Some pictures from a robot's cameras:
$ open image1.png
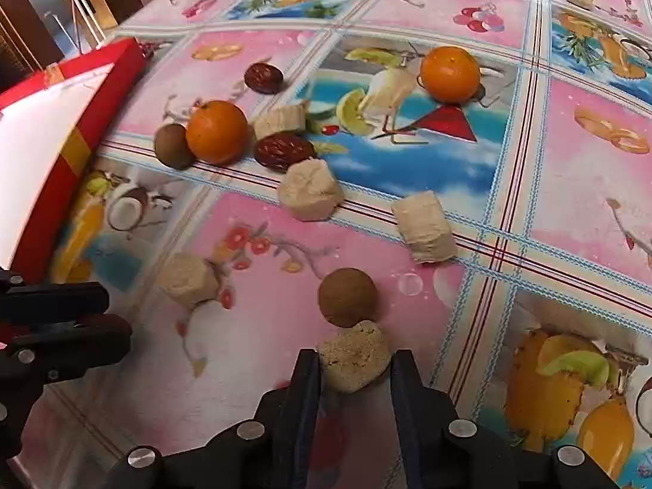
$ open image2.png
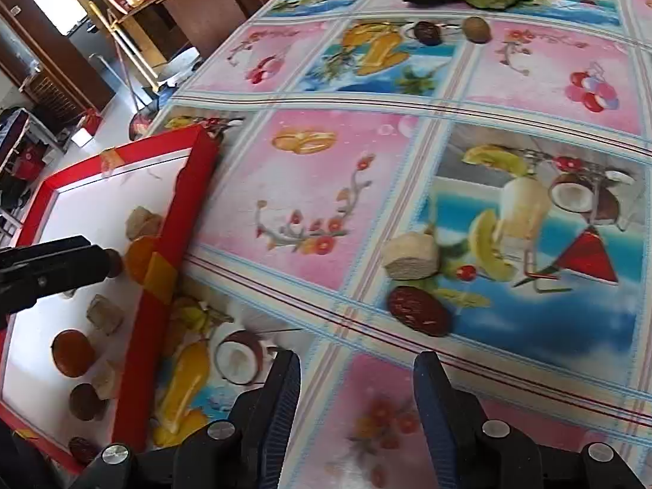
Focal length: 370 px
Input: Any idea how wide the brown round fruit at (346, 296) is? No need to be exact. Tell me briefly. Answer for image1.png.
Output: That'd be about 22 millimetres.
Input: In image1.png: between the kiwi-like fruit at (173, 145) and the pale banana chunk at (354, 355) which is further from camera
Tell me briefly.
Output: The kiwi-like fruit is further away.
